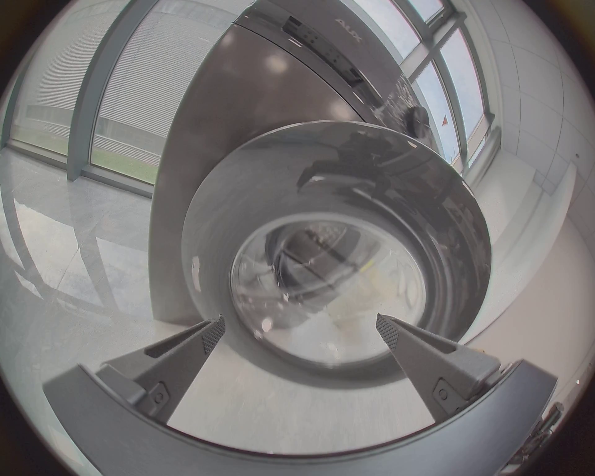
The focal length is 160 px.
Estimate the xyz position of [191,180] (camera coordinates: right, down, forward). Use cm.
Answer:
(-14.0, -7.6, 18.2)

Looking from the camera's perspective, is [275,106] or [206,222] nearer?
[275,106]

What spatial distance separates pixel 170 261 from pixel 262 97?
0.303m

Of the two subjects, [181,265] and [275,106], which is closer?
[275,106]

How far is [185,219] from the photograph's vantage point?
193mm

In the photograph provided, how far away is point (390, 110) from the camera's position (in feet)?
0.574

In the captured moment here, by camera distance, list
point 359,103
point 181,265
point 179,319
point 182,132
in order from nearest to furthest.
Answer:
point 182,132 → point 359,103 → point 181,265 → point 179,319

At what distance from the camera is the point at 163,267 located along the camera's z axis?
10.02 inches

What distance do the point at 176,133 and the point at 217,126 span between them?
5.1cm

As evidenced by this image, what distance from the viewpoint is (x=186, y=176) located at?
0.579ft

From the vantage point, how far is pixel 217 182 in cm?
17.0

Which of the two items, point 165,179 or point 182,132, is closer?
point 182,132

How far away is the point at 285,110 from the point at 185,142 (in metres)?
0.125

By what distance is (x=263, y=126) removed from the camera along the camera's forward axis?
168 mm

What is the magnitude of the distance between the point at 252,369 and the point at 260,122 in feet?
2.242

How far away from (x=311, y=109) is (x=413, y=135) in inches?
7.44

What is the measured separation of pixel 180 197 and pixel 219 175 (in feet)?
0.265

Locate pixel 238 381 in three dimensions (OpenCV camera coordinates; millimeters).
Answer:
(-195, 473, 400)

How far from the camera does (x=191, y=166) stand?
6.72 inches

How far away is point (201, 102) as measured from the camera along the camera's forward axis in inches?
5.01

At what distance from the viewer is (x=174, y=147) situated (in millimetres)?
149

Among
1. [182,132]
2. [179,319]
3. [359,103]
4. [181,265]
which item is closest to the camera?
[182,132]

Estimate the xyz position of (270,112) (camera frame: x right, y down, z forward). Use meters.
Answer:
(-0.032, -0.147, 0.158)
